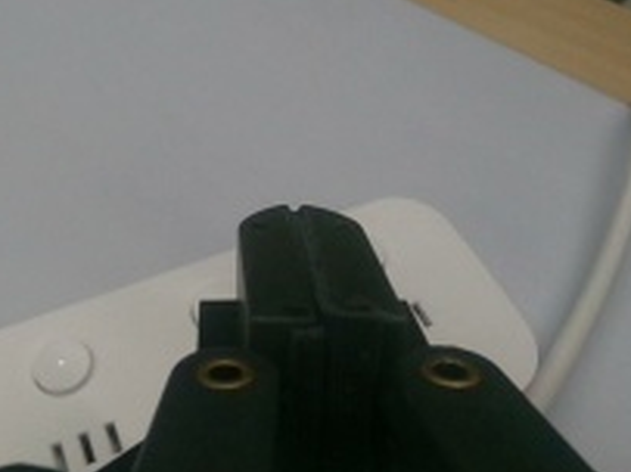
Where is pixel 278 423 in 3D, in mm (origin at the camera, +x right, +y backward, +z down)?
(-4, -67, 18)

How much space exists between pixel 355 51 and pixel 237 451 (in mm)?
262

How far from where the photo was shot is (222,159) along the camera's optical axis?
25.2 centimetres

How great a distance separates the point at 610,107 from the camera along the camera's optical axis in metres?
0.298

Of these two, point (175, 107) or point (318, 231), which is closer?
point (318, 231)

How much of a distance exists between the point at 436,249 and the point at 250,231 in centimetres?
10.9

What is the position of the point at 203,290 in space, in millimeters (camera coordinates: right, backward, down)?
(-31, -184, 15)

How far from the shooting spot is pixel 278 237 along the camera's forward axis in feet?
0.321

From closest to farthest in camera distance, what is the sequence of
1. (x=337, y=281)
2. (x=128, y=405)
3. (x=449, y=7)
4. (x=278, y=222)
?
(x=337, y=281) → (x=278, y=222) → (x=128, y=405) → (x=449, y=7)

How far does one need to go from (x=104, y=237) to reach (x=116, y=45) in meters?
0.106

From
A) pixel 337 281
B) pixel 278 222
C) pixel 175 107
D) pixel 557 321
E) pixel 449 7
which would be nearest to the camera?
pixel 337 281

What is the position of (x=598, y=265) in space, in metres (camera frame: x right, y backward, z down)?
(0.089, -0.230, 0.009)

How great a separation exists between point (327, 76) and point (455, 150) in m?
0.062

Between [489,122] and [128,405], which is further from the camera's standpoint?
[489,122]

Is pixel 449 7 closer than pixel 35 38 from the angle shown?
No

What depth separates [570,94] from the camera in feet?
0.983

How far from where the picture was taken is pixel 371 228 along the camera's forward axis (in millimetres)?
203

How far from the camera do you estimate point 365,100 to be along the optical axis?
11.09 inches

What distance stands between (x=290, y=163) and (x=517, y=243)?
85 millimetres

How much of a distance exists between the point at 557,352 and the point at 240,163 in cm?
12.3

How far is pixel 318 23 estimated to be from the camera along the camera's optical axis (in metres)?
0.310

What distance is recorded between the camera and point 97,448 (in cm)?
15.3

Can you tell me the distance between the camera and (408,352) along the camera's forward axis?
77 mm
